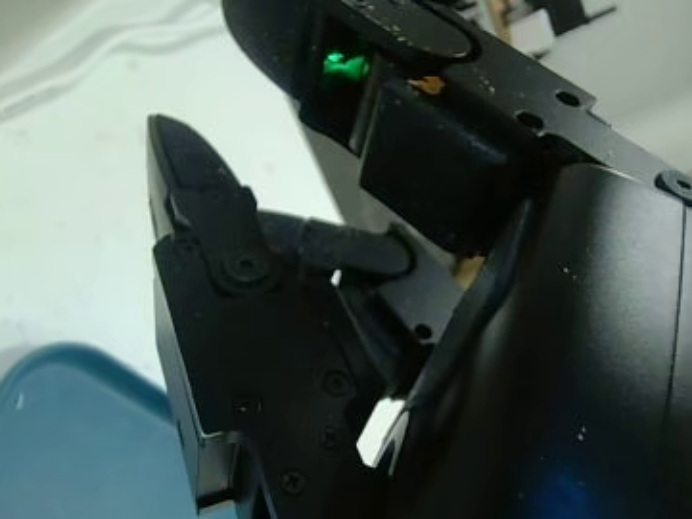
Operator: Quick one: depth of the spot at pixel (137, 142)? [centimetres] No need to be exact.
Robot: Approximately 37 cm.
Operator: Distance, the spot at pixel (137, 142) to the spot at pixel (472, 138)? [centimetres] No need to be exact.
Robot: approx 32 cm
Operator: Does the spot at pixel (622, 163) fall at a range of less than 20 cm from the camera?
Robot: Yes
